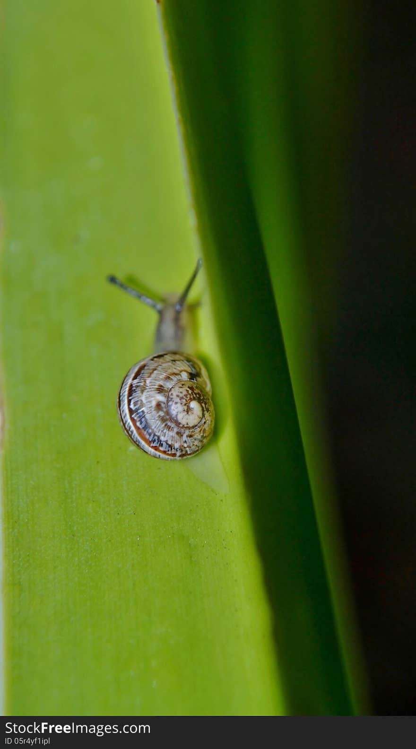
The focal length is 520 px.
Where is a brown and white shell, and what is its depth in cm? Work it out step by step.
Position in the image: (167, 405)
Edge pixels: (159, 353), (175, 459)
Span in pixels = sqrt((175 - 159)^2 + (459 - 353)^2) = 107 px
Physical span ≈ 1.2 cm
Depth = focal length * physical span / span in pixels = 520 * 1.2 / 107 = 5.8 cm
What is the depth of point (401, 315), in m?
0.074
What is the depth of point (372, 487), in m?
0.073
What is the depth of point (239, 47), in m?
0.061
